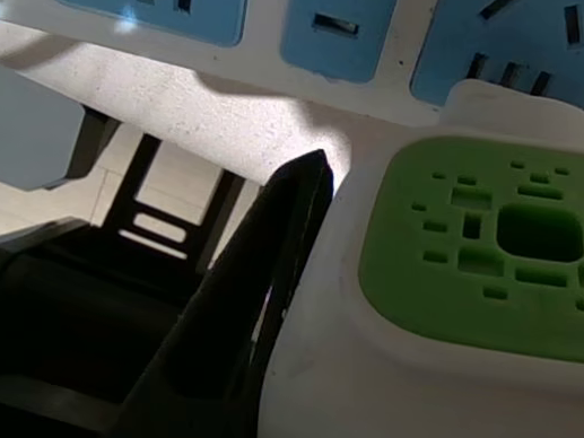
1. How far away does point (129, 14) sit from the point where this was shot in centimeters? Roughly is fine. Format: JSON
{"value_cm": 16}
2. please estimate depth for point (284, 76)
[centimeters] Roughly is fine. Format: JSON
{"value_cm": 16}
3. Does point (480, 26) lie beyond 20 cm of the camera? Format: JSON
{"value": false}
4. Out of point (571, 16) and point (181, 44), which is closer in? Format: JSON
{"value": "point (571, 16)"}
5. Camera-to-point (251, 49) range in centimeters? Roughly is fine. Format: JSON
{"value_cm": 15}
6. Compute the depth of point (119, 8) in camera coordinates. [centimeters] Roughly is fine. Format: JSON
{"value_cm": 16}
